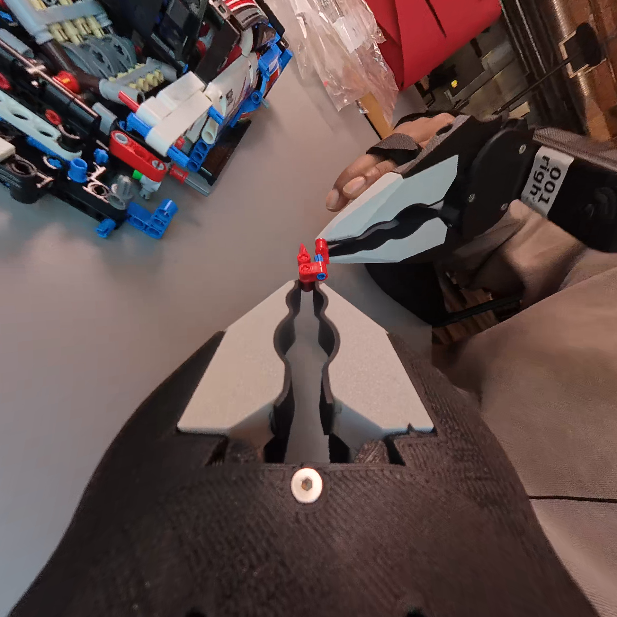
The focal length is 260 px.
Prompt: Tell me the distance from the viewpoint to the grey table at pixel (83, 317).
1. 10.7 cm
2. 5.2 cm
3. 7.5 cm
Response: 1

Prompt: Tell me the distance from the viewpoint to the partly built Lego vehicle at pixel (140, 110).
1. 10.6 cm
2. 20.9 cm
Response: 1

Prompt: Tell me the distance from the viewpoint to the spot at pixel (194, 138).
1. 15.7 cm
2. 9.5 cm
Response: 1

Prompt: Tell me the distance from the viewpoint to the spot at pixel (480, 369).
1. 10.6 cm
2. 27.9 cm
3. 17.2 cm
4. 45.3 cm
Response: 2

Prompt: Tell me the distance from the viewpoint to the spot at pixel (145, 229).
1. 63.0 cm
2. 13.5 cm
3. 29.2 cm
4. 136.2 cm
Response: 2

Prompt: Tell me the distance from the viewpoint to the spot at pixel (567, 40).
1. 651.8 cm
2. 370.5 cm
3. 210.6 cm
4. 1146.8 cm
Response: 2

